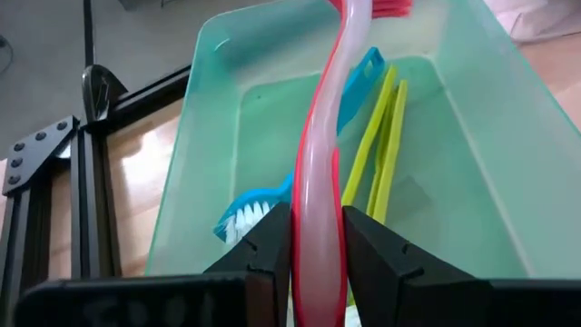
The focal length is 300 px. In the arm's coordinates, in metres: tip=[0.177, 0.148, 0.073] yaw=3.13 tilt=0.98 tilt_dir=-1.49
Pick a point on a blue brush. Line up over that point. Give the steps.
Blue brush: at (252, 204)
Where the gripper would land: (320, 218)
Error right in the picture: about -0.039 m
Error up in the picture: about 0.033 m
Picture right, in the arm's axes = (cos(yaw), sin(yaw)) = (cos(3.13), sin(3.13)) = (-1.000, 0.012)
Picture up, in the arm's axes = (-sin(yaw), cos(yaw)) = (-0.012, -1.000)
Move = error right * picture right + error up * picture up = -0.039 * (-1.000, 0.012) + 0.033 * (-0.012, -1.000) = (0.039, -0.033) m
Target = tip + move = (0.177, 0.148) + (0.039, -0.033) = (0.216, 0.115) m
Length of the move = sqrt(0.039^2 + (-0.033)^2) = 0.051 m
Lined up already (within 0.02 m)? 0.051 >= 0.02, so no
